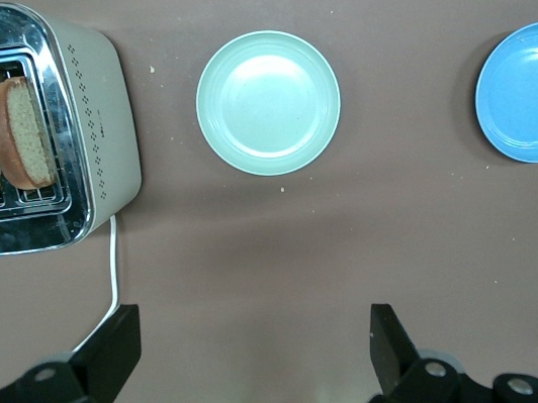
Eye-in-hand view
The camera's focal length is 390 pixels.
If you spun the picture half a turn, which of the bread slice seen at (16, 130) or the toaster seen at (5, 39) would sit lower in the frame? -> The toaster
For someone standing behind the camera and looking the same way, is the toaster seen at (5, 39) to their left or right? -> Left
